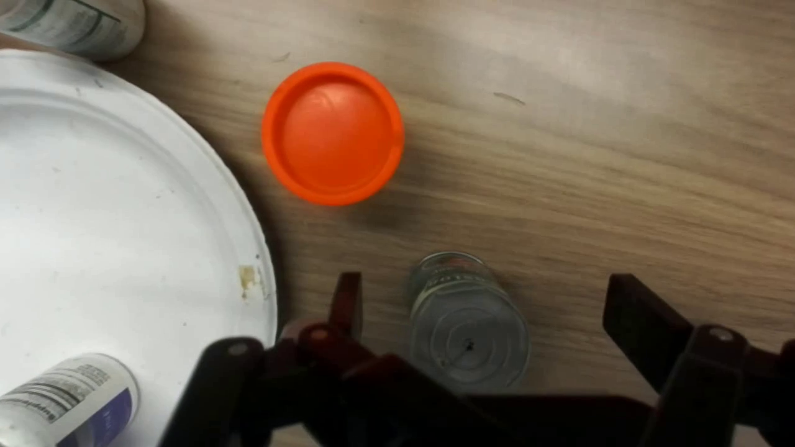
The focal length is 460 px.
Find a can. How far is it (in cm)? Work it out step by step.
Position in the image: (470, 336)
Edges: (410, 325), (524, 319)
Size in pixels = √((524 - 410)² + (325 - 319)²) = 114 px
Physical size ≈ 4.1 cm
Depth = focal length × physical size / size in pixels = 460 × 4.1 / 114 = 16.5 cm
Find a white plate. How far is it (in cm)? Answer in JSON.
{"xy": [136, 270], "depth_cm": 22.5}
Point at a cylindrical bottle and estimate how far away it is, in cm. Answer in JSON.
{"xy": [67, 410], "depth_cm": 19.3}
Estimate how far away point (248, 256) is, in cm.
20.4
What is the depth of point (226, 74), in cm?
21.3
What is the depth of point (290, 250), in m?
0.225
